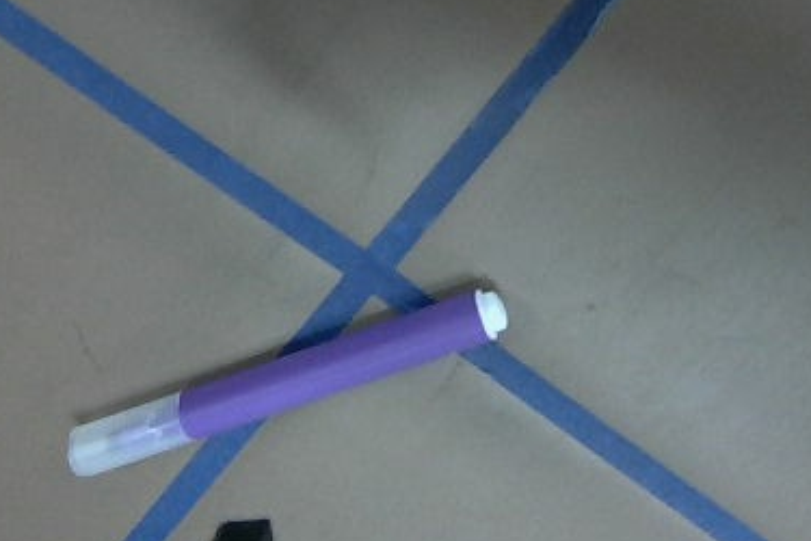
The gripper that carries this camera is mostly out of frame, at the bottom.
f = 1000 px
To bring the jaws onto the purple pen at 463,323 vertically in the wrist view, the gripper should travel 0.4 centimeters up.
Along the gripper's pointing direction, the purple pen at 463,323 lies ahead of the fingertips by 12.1 centimeters.
Measured sideways from the fingers, the position of the purple pen at 463,323 is 2.2 centimeters to the left.
